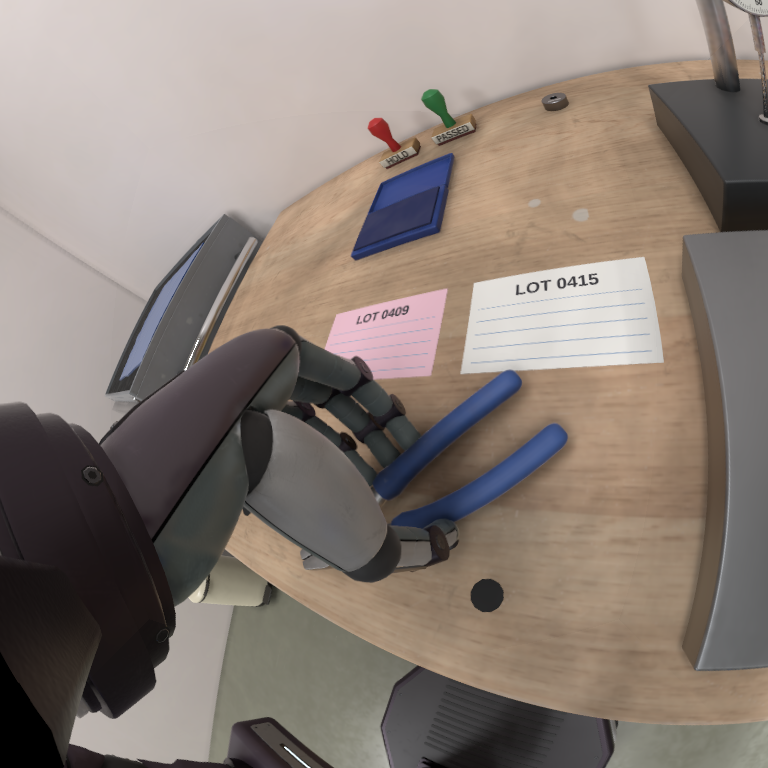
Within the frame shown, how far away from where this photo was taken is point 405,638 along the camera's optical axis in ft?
0.539

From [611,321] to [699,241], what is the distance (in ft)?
0.237

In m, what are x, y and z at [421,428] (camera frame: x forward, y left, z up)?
(0.224, -0.024, -0.029)

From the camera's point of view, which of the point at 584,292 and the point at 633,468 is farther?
the point at 584,292

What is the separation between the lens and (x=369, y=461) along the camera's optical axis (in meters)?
0.239

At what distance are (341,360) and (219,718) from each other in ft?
7.975

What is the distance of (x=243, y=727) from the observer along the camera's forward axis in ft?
0.939

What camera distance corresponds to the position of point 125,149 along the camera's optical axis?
1.699 ft

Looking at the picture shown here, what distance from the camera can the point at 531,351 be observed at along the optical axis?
19.7 cm

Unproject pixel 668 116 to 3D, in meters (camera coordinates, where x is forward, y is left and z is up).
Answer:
(0.146, -0.221, 0.208)

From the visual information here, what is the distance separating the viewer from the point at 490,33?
0.267 metres

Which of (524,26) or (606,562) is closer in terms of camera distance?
(606,562)

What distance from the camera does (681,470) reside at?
118 millimetres

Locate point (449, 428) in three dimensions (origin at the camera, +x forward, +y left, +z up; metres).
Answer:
(0.183, -0.035, -0.024)

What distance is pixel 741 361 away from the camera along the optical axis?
0.294 feet

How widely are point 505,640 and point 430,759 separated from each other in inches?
35.45

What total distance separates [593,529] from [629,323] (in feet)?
0.376

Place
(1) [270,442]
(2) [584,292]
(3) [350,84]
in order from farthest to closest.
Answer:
(3) [350,84], (2) [584,292], (1) [270,442]

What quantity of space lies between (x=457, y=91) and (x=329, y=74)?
7.60 inches

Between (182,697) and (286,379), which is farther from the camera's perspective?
(182,697)

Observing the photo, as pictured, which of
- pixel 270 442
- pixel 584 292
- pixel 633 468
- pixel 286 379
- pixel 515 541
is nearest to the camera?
pixel 270 442

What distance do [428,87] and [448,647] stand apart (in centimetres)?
61.3

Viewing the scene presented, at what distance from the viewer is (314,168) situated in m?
0.563
